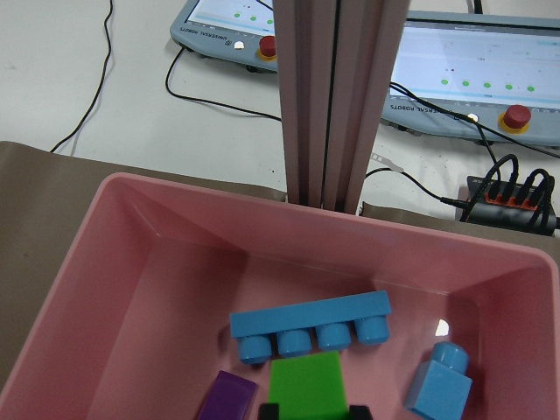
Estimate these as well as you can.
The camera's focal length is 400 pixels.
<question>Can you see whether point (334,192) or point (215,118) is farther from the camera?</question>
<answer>point (215,118)</answer>
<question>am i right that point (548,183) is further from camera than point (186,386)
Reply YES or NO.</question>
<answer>YES</answer>
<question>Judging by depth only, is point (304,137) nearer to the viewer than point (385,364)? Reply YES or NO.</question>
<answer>YES</answer>
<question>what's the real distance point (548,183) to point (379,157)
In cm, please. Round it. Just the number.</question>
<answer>20</answer>
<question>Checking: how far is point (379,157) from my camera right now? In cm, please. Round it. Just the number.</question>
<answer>55</answer>
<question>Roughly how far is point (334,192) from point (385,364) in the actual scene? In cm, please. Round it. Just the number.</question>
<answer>15</answer>
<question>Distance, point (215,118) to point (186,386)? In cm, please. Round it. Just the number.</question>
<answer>39</answer>
